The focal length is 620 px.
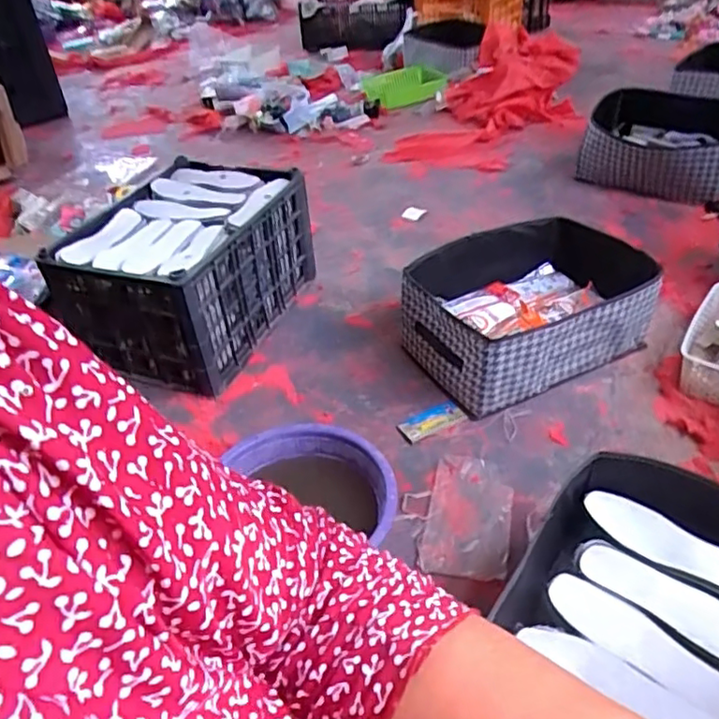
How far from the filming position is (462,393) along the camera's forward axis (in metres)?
1.16

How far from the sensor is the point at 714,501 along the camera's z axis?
0.82 metres

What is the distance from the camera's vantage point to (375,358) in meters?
1.36

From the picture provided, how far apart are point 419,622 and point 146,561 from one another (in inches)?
5.48

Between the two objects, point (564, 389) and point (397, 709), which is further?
point (564, 389)

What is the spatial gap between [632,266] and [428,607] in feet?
4.11

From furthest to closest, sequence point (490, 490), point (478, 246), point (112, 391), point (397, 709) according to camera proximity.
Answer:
point (478, 246) > point (490, 490) > point (397, 709) > point (112, 391)

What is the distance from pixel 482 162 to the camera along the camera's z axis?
2.16m

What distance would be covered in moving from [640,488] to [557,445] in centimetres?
26.3

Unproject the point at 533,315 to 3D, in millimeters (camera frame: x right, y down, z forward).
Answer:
(364, -91, 1303)

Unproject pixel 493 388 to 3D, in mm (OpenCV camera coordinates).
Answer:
(238, 51, 1099)

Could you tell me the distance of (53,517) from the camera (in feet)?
0.60

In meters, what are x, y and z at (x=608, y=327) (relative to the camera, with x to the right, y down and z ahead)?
(0.463, -0.060, 1.157)

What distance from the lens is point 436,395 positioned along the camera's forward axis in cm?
121.6

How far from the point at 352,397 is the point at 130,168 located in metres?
1.79

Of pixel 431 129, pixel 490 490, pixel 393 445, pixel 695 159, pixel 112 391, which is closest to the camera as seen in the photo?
pixel 112 391

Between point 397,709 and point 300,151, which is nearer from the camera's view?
point 397,709

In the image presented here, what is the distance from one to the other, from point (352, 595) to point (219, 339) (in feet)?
3.51

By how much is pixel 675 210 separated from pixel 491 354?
1079 mm

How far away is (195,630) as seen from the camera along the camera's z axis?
227mm

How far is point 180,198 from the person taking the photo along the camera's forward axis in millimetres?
1525

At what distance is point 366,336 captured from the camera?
143.1 cm
